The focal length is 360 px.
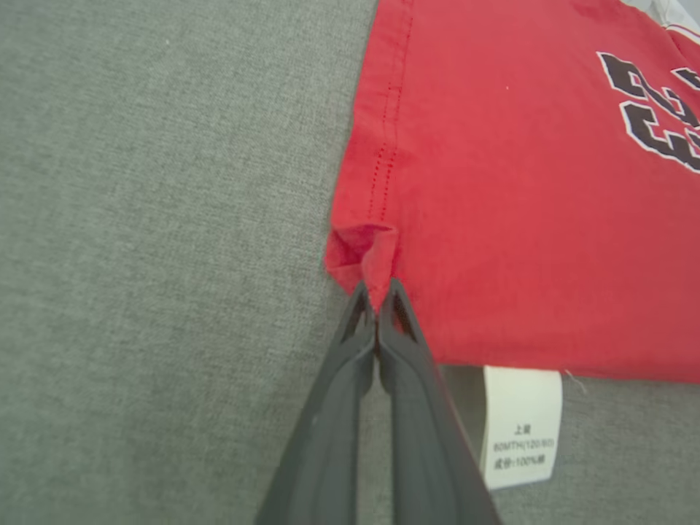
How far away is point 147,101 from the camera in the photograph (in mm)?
111

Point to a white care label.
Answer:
(521, 423)

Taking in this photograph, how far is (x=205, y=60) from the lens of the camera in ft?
0.400

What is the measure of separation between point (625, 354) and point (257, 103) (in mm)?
153

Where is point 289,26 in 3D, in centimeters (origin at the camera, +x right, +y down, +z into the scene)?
(-2.4, -9.4, 13.9)

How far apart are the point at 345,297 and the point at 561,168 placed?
0.110 metres

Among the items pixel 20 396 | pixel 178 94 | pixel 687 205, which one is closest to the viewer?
pixel 20 396

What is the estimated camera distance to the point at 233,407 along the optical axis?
91 mm

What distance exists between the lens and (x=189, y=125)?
111mm

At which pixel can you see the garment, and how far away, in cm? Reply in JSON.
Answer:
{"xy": [562, 204], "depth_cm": 13.5}

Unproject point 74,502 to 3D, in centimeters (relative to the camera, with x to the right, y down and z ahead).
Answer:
(-6.2, 5.4, 8.1)

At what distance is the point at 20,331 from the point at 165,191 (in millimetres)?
48

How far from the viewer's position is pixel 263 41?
13.2 centimetres

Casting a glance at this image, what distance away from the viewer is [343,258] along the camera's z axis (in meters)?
0.108

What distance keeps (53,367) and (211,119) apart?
80 mm

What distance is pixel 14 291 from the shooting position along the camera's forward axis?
0.089 meters

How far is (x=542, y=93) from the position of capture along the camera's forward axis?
15.9 cm

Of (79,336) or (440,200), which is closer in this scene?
(79,336)

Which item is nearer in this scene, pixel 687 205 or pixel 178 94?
pixel 178 94
